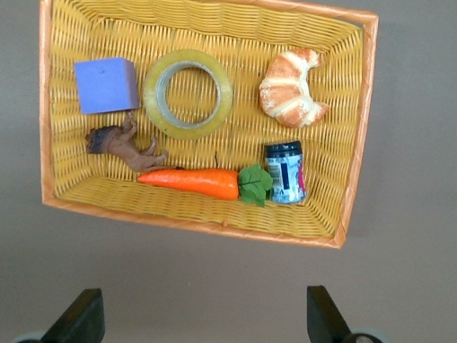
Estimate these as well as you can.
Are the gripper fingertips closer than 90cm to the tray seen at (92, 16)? yes
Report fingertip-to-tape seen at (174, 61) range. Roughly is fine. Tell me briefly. 33cm.
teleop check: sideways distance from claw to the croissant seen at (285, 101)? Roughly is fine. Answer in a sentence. I'd say 8cm to the right.
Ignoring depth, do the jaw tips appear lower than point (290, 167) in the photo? Yes.
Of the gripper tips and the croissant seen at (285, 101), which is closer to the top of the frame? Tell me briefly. The croissant seen at (285, 101) is nearer the top of the frame than the gripper tips.
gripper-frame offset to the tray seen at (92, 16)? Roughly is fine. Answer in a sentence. Move the gripper 17cm to the left, 22cm up and 32cm forward.
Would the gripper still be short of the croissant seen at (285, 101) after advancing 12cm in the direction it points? yes
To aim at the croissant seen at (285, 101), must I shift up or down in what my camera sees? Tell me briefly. Up, toward the croissant seen at (285, 101).
